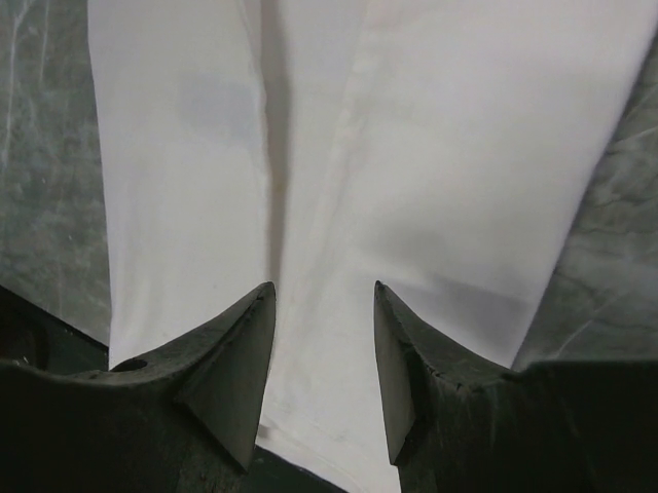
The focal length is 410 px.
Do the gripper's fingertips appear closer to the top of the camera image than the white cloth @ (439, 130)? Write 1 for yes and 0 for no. 0.
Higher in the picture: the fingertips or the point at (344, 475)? In the picture, the fingertips appear higher than the point at (344, 475).
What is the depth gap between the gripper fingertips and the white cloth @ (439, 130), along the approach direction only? 5.8 centimeters along the approach axis.
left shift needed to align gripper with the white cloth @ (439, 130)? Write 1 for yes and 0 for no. 0
